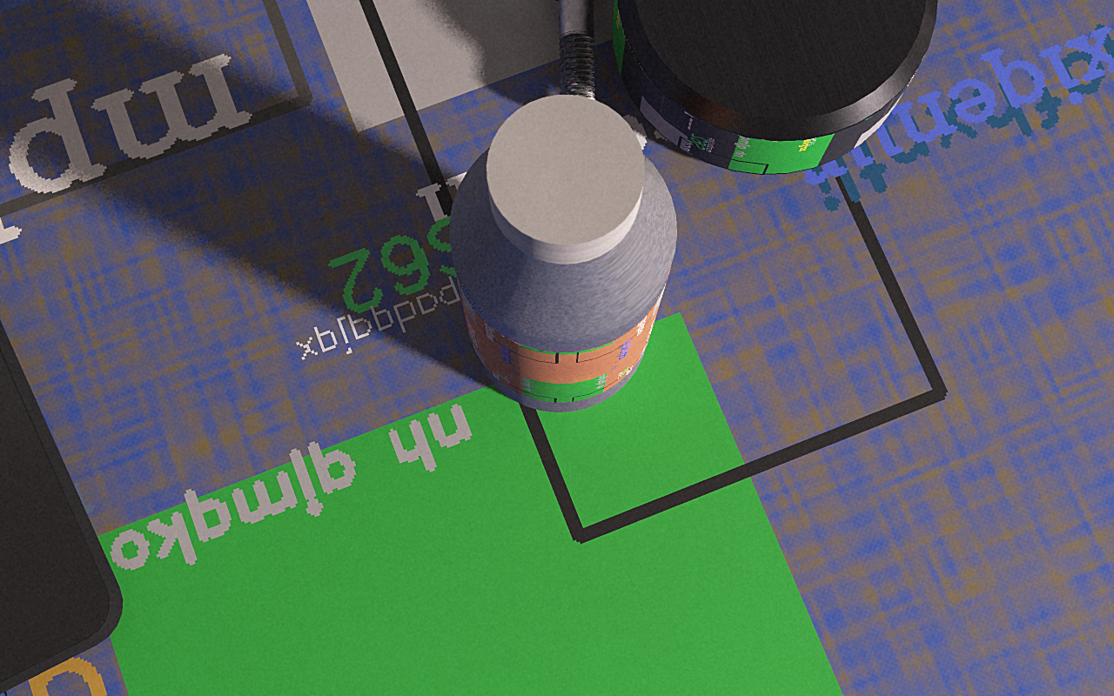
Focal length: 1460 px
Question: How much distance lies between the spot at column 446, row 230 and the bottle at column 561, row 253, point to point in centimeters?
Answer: ~12.9 centimetres.

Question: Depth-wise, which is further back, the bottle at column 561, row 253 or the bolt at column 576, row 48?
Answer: The bolt.

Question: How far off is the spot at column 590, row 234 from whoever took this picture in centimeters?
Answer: ~27.3 centimetres.

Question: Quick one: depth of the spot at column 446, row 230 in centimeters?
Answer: ~40.3 centimetres.

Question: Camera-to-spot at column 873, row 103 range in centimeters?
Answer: ~37.8 centimetres.

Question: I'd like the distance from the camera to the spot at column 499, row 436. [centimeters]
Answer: ~39.1 centimetres.

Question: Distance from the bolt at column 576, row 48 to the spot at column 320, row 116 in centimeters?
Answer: ~7.4 centimetres.

